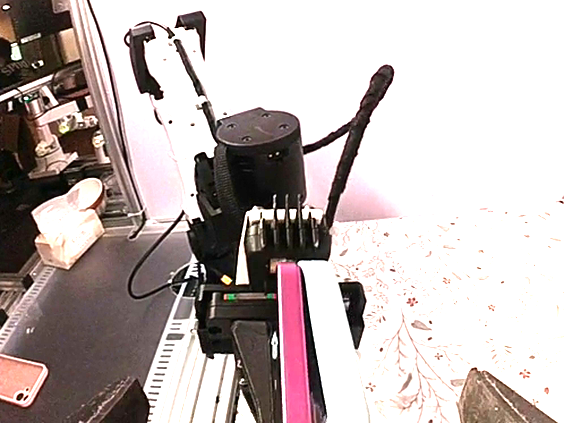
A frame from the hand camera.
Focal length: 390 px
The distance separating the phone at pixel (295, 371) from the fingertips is 9 mm.
